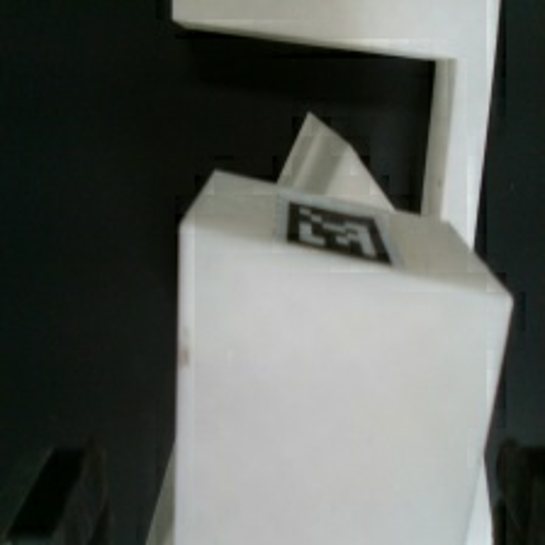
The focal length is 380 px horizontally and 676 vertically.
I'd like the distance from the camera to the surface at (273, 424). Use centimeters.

7.6

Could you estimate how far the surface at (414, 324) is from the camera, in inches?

2.9

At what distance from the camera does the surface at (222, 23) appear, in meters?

0.201

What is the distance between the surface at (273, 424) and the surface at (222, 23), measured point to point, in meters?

0.156

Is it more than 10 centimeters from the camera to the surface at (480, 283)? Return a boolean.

False

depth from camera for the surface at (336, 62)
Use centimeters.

23.2

